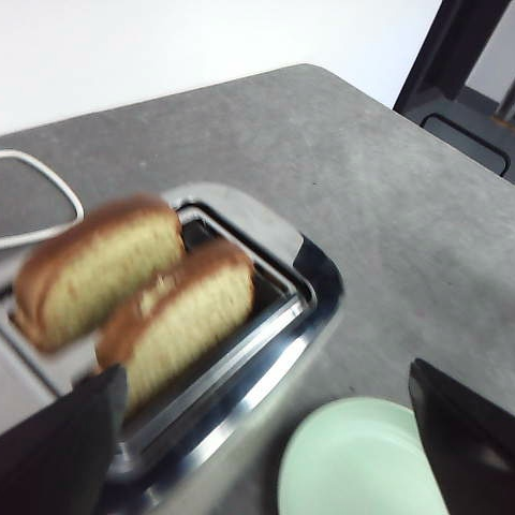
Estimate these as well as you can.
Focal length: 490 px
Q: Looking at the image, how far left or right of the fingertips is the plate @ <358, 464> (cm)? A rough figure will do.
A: right by 8 cm
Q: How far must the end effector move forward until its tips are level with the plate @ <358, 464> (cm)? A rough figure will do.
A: 25 cm
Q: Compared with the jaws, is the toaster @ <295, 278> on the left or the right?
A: right
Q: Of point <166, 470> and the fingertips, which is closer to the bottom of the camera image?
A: point <166, 470>
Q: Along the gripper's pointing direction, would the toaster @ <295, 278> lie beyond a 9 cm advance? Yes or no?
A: yes
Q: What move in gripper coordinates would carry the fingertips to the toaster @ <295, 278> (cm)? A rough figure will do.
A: right by 2 cm, then down by 6 cm, then forward by 20 cm
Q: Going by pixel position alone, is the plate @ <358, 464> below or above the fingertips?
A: below
